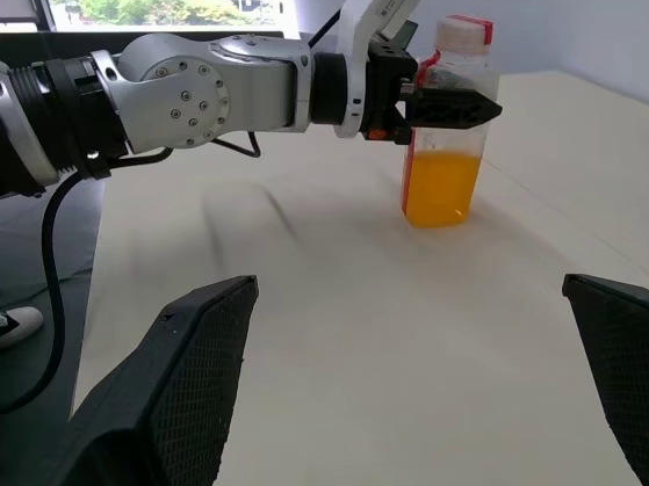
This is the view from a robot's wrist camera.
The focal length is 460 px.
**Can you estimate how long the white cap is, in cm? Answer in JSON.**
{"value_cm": 4}

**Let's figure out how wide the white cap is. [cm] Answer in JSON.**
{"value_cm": 2}

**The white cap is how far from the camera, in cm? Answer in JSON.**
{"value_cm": 31}

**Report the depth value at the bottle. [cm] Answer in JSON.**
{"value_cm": 36}

